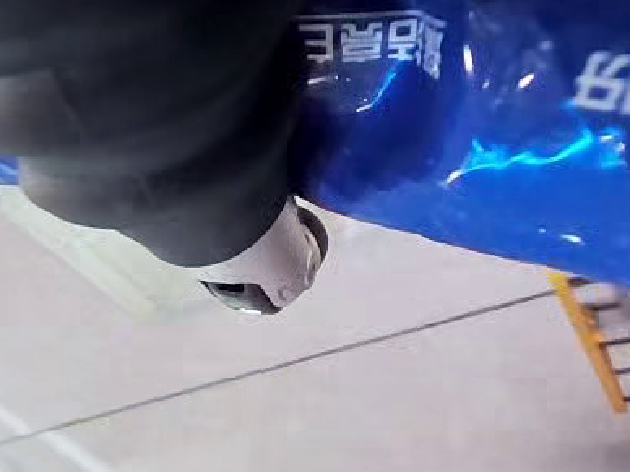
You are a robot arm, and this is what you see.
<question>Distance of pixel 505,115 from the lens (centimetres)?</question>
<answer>7.0 centimetres</answer>
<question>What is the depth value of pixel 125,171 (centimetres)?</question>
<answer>7.0 centimetres</answer>
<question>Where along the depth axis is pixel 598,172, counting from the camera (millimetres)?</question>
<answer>69 millimetres</answer>
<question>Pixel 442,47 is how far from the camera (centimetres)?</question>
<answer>7.1 centimetres</answer>
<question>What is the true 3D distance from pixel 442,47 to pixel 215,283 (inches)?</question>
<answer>2.5 inches</answer>
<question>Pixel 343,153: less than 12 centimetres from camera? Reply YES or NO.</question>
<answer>YES</answer>
